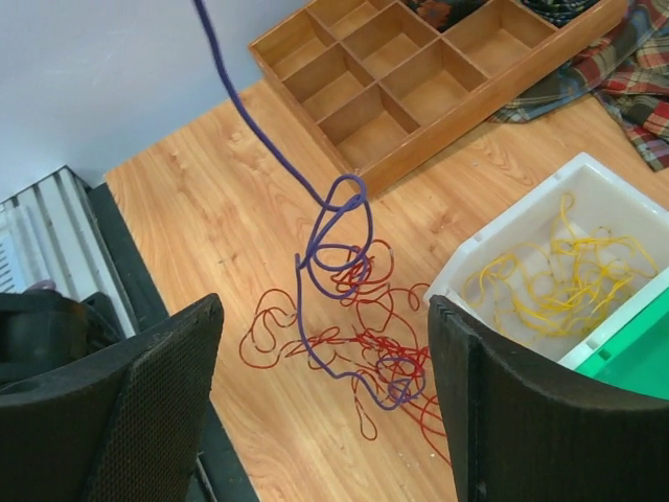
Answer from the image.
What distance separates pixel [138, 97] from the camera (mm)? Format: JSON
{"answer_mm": 575}
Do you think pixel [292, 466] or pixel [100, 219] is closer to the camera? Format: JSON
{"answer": "pixel [292, 466]"}
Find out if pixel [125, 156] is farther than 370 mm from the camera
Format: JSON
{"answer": true}
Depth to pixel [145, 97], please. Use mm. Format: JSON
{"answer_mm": 582}
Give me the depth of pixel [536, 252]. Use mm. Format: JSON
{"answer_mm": 419}
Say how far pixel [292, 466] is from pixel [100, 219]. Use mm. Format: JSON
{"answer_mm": 380}
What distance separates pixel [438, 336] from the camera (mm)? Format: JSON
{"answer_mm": 130}
